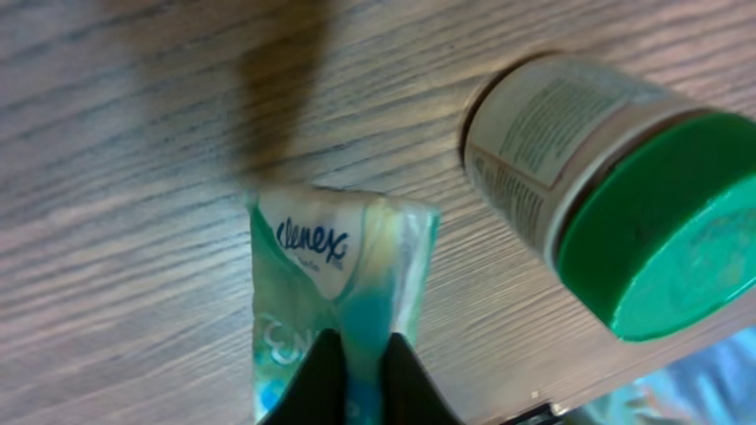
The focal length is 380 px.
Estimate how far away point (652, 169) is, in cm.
9.2
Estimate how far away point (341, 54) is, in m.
0.121
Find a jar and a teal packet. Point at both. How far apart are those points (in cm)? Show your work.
Jar: at (610, 164), depth ≈ 9.9 cm
Teal packet: at (343, 242), depth ≈ 9.8 cm
Difference in the image plane ≈ 7.2 cm
Depth difference = 9.9 - 9.8 = 0.1 cm
Distance = sqrt(difference in the image plane^2 + depth difference^2) = sqrt(7.2^2 + 0.1^2) = 7.2 cm
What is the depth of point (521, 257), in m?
0.219
